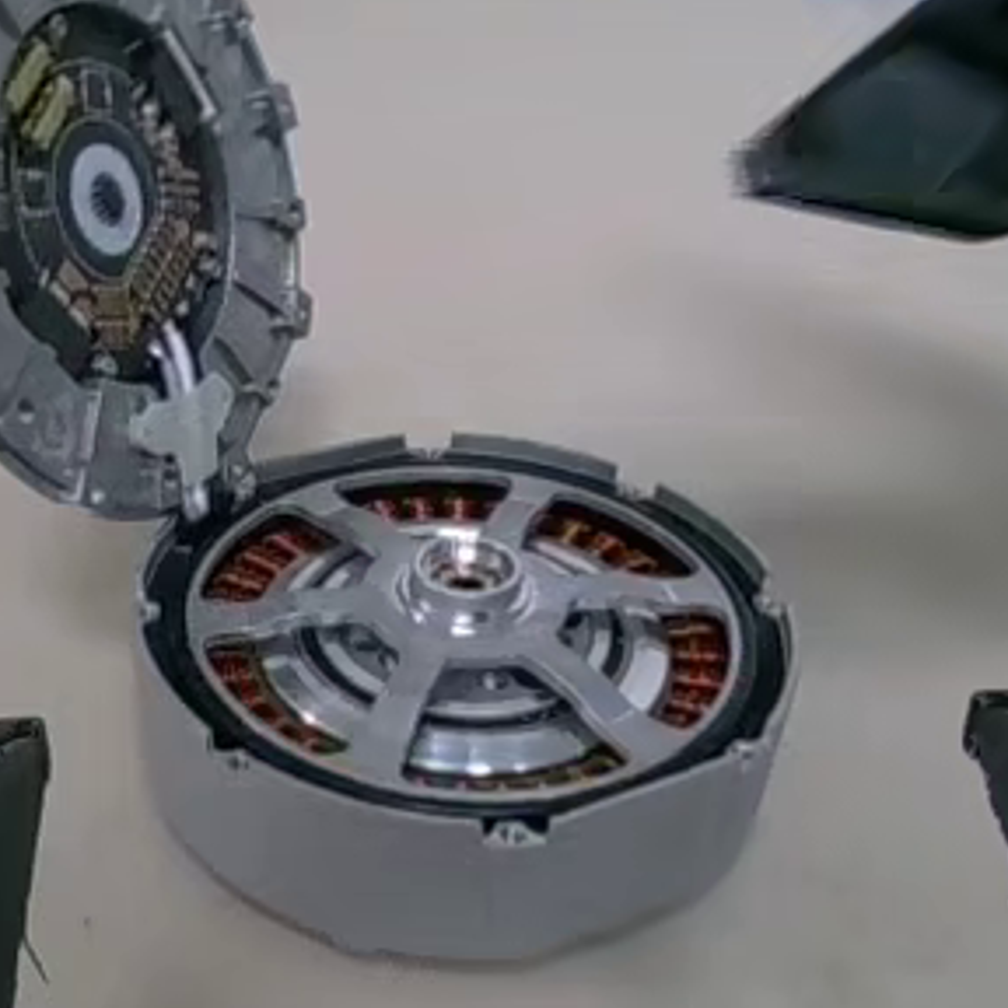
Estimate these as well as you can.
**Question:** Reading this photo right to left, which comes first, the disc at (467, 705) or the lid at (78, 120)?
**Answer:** the disc

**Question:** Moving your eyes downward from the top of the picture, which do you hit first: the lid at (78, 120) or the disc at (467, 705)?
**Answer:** the lid

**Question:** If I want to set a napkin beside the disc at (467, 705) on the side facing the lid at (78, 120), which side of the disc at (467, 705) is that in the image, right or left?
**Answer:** left

